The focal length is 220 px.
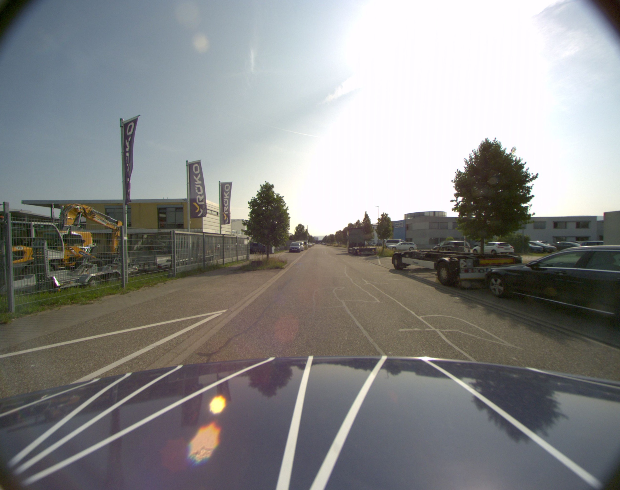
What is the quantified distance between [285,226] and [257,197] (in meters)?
3.14

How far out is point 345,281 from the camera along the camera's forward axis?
9.73 meters

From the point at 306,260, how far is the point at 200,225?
1817 cm

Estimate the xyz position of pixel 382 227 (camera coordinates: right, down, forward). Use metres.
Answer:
(8.34, -2.32, 25.51)

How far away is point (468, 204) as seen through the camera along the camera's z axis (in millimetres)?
9886

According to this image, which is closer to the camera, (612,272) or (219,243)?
(612,272)

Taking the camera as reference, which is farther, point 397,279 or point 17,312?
point 397,279

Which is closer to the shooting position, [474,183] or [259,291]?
[259,291]

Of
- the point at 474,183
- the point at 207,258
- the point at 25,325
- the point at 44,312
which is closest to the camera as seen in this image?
the point at 25,325

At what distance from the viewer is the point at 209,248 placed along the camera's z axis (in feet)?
43.2

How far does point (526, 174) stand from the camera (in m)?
8.94

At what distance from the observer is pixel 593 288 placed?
3975mm

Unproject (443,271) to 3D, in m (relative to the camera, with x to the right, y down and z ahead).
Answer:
(4.87, 0.89, 7.99)

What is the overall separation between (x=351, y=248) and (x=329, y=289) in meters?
23.6

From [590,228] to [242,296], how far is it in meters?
76.9

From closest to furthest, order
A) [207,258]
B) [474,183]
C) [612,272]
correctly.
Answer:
[612,272] → [474,183] → [207,258]

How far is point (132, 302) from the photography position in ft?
20.2

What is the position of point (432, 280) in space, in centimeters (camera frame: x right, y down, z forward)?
(545, 148, 976)

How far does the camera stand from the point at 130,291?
7129 mm

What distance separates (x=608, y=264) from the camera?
4118mm

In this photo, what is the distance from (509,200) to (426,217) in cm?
4082

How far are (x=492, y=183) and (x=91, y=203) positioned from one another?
4467 cm

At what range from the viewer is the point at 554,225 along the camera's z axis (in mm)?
56391
